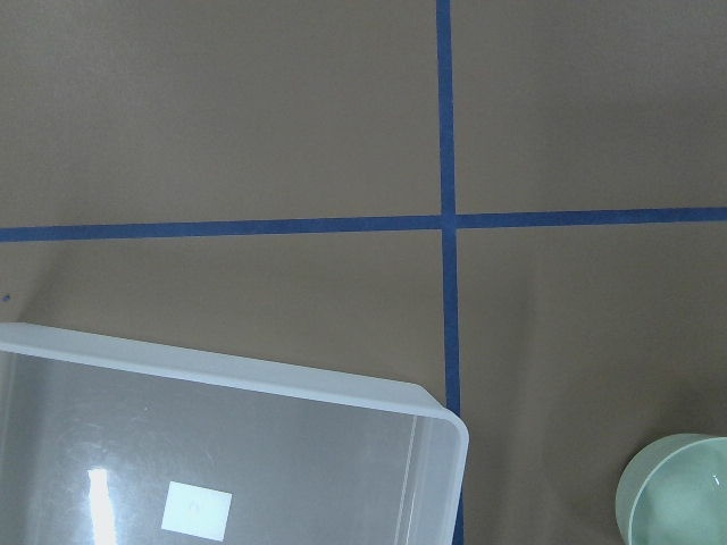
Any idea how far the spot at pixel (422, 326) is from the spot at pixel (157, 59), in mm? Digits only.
263
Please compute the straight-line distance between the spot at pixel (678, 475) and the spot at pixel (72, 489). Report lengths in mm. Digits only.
425
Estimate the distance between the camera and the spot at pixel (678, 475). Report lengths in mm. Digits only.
367
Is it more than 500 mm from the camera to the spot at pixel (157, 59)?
no
